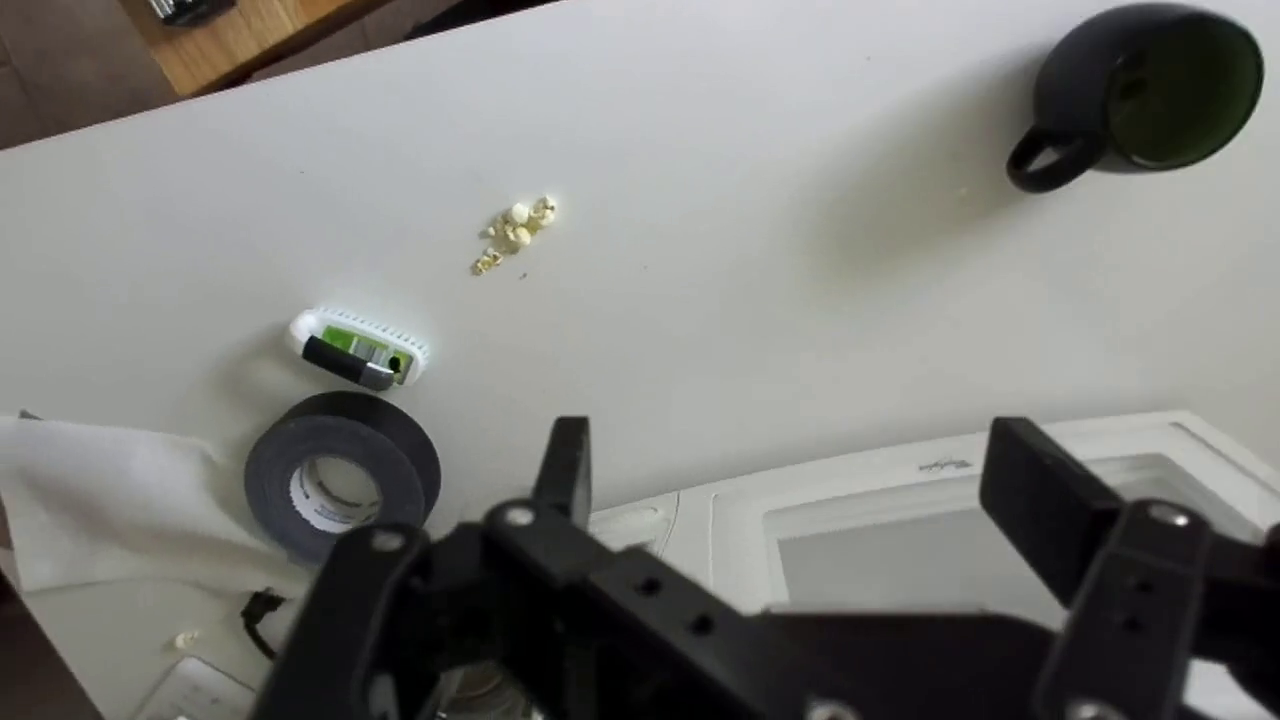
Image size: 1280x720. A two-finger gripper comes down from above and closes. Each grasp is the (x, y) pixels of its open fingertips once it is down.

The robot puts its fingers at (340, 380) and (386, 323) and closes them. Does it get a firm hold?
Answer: Yes

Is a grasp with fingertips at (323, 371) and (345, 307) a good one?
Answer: Yes

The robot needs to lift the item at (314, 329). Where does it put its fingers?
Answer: [[326, 375], [367, 313]]

